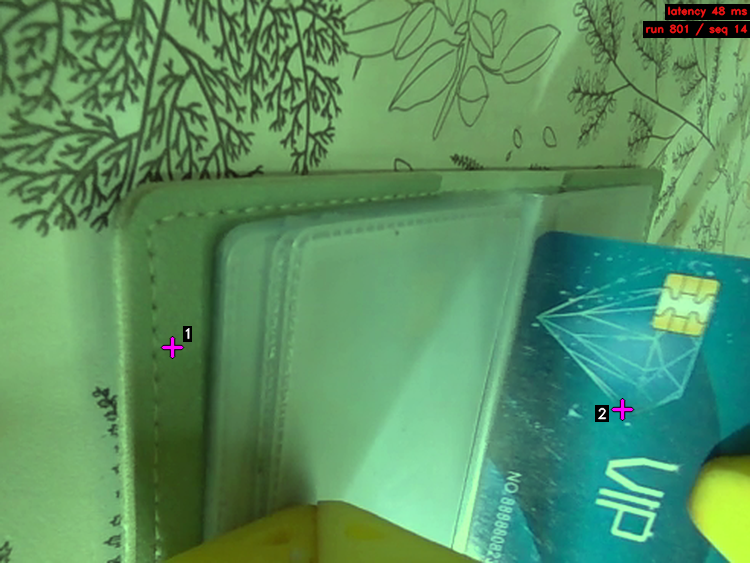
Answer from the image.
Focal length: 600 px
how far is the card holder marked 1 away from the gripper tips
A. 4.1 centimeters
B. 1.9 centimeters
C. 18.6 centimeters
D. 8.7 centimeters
A. 4.1 centimeters

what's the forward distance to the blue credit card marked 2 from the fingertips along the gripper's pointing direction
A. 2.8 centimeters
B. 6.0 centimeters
A. 2.8 centimeters

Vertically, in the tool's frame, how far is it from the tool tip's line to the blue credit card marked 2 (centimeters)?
0.4 centimeters up.

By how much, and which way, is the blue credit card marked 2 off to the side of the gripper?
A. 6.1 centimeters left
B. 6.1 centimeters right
B. 6.1 centimeters right

